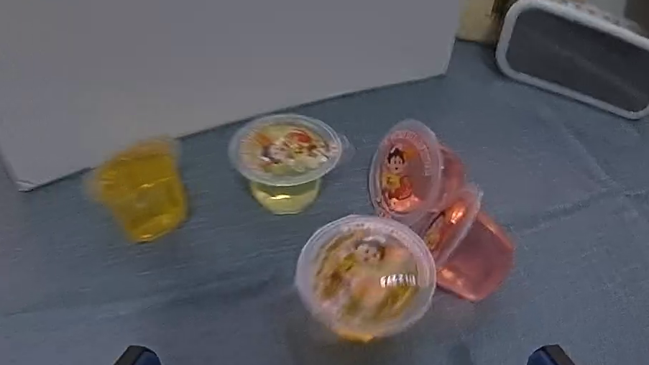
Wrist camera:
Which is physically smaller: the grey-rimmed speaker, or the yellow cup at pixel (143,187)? the yellow cup
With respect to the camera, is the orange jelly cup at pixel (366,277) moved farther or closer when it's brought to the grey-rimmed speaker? farther
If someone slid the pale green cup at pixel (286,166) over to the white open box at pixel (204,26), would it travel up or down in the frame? up
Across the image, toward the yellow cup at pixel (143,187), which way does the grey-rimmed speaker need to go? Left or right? left
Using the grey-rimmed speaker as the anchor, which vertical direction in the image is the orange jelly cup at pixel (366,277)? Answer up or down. down
